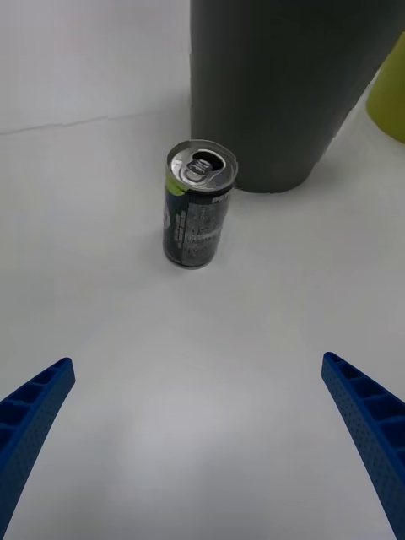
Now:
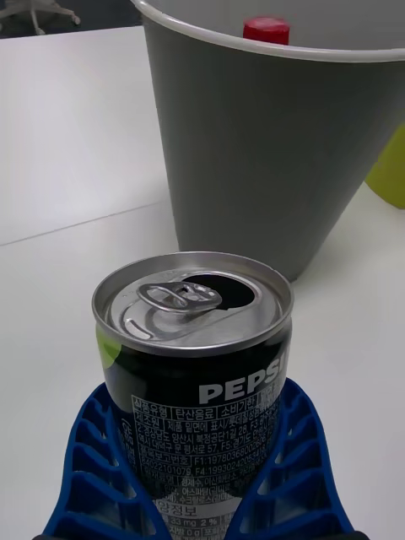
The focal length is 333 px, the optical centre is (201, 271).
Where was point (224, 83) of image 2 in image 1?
out of view
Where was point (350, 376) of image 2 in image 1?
[335, 263]
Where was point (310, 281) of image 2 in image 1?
[309, 188]
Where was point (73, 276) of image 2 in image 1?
[92, 161]
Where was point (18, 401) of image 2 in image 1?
[44, 253]
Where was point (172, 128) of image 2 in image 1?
[206, 3]
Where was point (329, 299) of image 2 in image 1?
[323, 203]
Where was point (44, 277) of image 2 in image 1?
[65, 159]
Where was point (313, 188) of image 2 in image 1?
[326, 73]
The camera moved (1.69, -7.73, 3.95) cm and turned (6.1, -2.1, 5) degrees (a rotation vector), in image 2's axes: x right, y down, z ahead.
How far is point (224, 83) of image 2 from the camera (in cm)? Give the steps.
Same point in image 1: out of view, so can't triangulate
Depth by eye ≈ 17.6 cm
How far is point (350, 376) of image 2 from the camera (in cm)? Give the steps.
Same point in image 1: (335, 263)
Lens distortion: small
With the camera's turn undone = (335, 263) rotated by (-6.1, 2.1, -5) degrees = (350, 286)
Parallax in y = 286 - 376 = -90 px
Pixels from centre = 286 - 271 = 15 px
Depth = (focal length * move down - pixels from centre * move ahead) / parallax = (333 * (-7.73) - 15 * 3.95) / (-90) = (-2574.09 - 59.25) / (-90) = -2633.34 / (-90) = 29.3 cm
